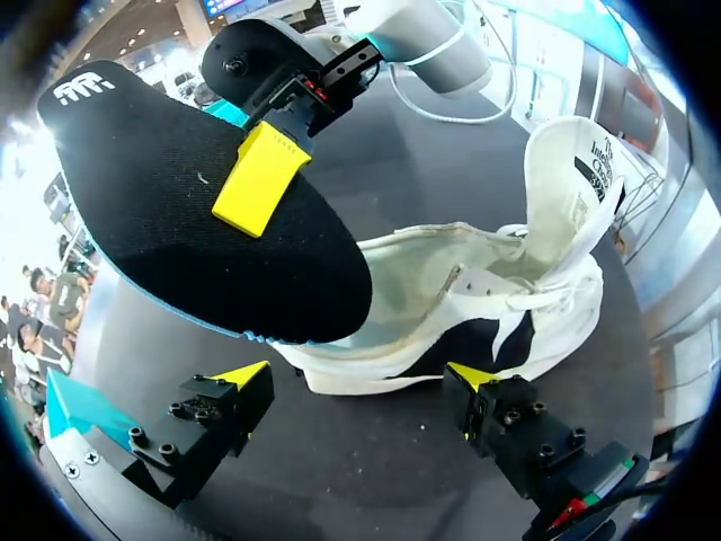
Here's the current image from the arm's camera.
The point at (433, 194) sits 28.3 centimetres from the camera.
In camera coordinates, the insole at (190, 214) has a depth of 6.3 centimetres.
The estimated distance from the insole at (190, 214) to the shoe at (483, 303) is 12.7 centimetres.
